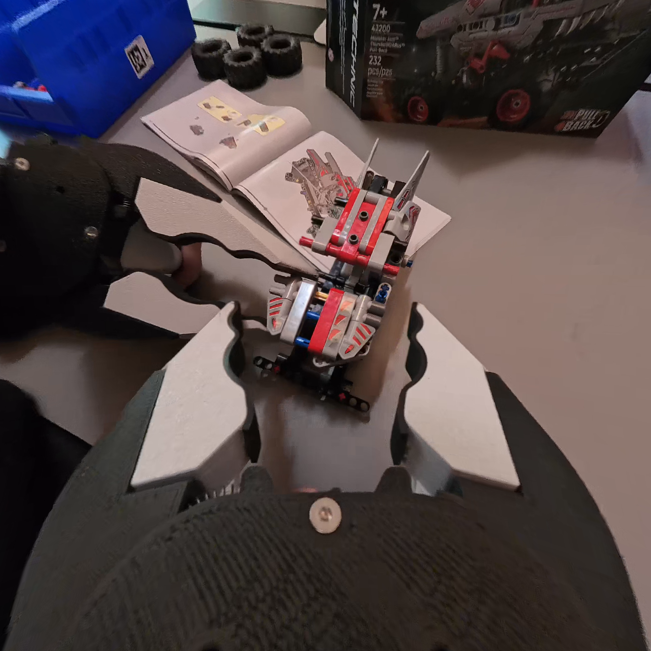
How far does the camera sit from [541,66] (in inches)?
10.14

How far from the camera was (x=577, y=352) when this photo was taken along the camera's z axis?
0.204 m

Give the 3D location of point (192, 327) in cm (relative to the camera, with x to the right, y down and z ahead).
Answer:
(-7.2, 0.1, 14.8)

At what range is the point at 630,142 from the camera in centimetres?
29.4

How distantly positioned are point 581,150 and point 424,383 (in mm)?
383

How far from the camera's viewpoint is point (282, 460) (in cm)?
18.5

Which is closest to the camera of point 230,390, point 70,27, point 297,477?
point 230,390

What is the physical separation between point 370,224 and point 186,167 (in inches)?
11.03

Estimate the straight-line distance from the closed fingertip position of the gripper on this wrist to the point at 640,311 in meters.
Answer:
0.256

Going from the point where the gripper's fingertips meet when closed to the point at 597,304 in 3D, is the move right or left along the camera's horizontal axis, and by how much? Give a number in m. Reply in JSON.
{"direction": "right", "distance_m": 0.218}

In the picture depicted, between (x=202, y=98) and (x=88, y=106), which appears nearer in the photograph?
(x=88, y=106)

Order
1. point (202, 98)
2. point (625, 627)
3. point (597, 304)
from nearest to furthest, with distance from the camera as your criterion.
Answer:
1. point (625, 627)
2. point (597, 304)
3. point (202, 98)

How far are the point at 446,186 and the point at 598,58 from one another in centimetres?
15.8

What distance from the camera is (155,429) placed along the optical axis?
0.069 metres

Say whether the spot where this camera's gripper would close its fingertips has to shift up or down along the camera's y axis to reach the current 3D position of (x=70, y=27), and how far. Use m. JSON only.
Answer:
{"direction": "up", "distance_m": 0.294}

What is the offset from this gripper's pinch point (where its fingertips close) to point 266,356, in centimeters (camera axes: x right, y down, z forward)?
(-4.7, 3.9, 6.4)

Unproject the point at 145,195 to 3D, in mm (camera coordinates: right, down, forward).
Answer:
(-92, -66, 139)

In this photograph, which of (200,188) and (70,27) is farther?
(70,27)

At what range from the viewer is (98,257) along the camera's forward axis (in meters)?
0.140

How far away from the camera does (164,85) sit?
389 millimetres

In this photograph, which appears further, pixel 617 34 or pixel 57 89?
pixel 57 89

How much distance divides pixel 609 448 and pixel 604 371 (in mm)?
53

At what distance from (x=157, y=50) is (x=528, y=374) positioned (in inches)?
23.54

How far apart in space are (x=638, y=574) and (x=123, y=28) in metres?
0.676

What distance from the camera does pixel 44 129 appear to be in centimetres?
34.8

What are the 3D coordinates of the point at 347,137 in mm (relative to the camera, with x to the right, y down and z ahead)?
(26, -222, 323)

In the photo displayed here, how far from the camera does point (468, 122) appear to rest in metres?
0.312
